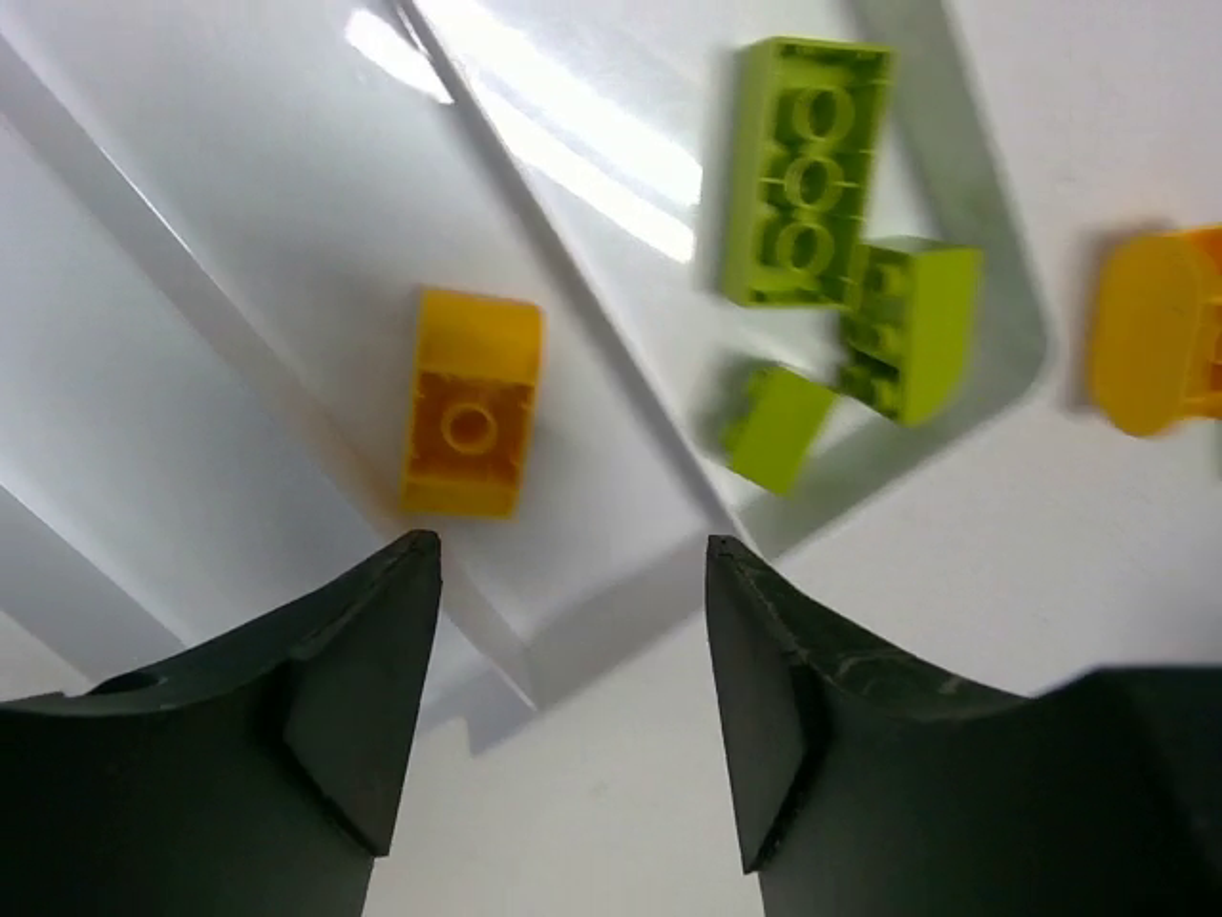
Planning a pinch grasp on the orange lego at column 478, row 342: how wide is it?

3.0 centimetres

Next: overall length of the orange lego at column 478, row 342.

5.7 centimetres

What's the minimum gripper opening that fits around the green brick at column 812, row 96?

3.6 centimetres

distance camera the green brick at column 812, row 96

18.3 centimetres

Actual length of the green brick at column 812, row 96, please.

6.4 centimetres

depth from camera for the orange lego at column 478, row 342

18.7 centimetres

